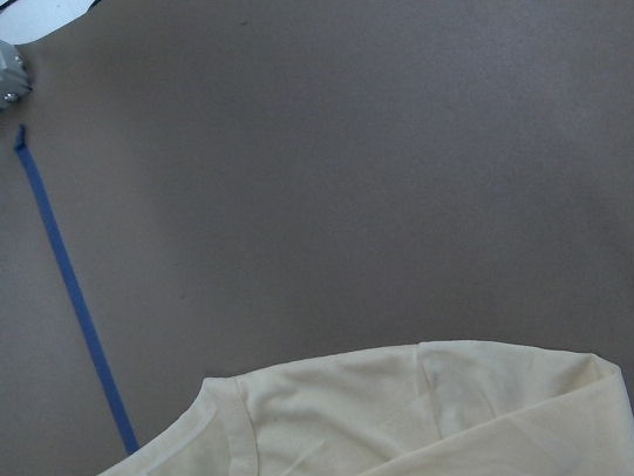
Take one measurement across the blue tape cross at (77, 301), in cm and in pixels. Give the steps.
Physical span ≈ 24.1 cm
Edges: (17, 132), (132, 452)
Apparent span = √((132 − 17)² + (452 − 132)²) = 340 px
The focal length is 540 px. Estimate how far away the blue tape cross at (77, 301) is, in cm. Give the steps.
Distance from the camera = focal length × physical span ÷ apparent span = 540 × 24.1 ÷ 340 = 38.3 cm
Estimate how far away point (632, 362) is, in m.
0.264
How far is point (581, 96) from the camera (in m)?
0.279
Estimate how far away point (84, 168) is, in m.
0.368
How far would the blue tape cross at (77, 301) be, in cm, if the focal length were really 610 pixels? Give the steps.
Distance from the camera = focal length × physical span ÷ apparent span = 610 × 24.1 ÷ 340 = 43.2 cm
